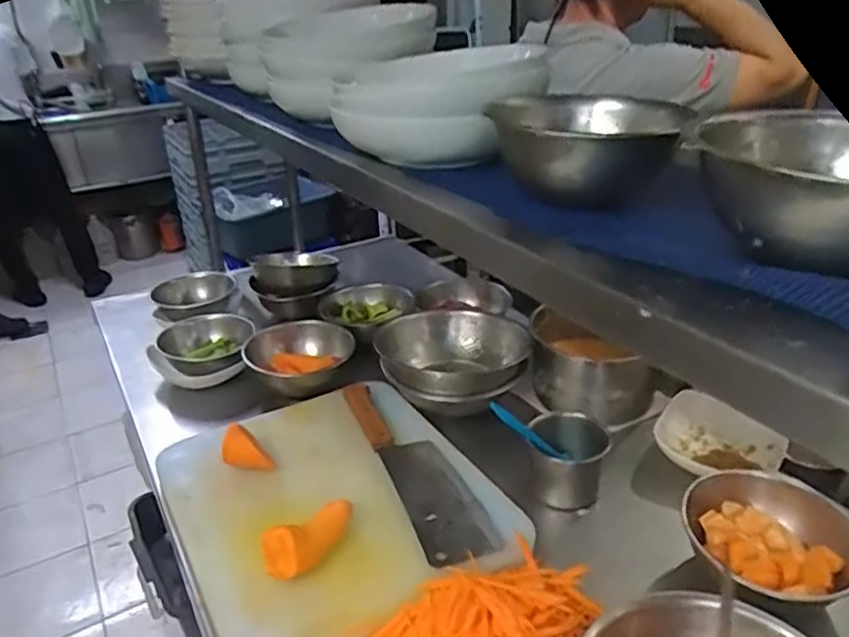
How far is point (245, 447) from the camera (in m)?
0.81
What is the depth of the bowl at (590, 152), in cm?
49.5
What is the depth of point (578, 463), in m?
0.77
